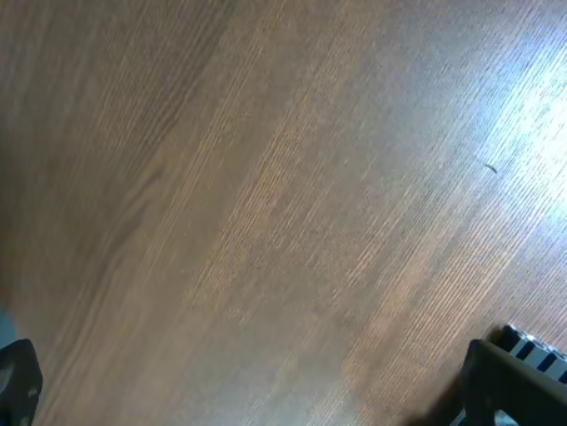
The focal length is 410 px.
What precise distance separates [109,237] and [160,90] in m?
0.138

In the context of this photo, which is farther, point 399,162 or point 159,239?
point 159,239

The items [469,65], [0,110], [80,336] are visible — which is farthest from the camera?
[80,336]

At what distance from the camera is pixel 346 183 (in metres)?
0.331

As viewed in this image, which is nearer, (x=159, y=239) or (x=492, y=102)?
(x=492, y=102)

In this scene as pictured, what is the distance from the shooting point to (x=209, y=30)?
0.309m

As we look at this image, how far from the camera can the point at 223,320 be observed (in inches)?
14.50

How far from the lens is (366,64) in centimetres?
30.9

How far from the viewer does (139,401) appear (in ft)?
1.301

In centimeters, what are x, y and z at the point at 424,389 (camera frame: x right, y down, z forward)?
(12.6, 15.8, 37.3)

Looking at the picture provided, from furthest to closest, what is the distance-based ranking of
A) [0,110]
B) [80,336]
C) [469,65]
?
[80,336] → [0,110] → [469,65]

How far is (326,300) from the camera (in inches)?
14.07

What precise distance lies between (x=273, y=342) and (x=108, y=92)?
260 mm

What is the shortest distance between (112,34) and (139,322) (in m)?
0.253

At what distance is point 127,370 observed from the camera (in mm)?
388

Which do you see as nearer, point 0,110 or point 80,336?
point 0,110

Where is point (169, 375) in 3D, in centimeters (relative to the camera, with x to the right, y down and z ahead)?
(-11.1, 15.8, 38.7)

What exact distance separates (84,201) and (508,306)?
1.226 ft

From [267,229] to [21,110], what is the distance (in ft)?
0.770

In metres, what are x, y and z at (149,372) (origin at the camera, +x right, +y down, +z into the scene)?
(-0.131, 0.156, 0.388)

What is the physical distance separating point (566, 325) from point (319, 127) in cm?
26.2

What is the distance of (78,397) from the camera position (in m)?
0.401

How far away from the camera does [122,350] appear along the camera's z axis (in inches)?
15.09
